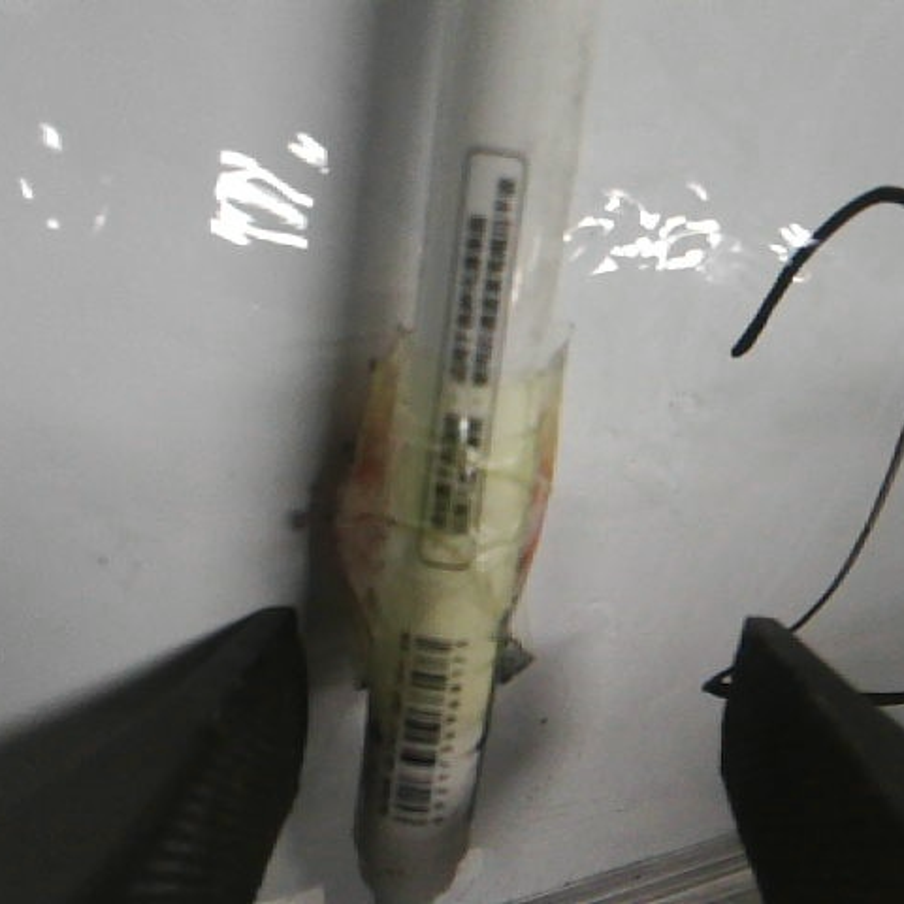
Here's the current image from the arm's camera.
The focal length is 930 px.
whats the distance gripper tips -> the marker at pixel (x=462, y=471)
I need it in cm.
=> 3.3cm
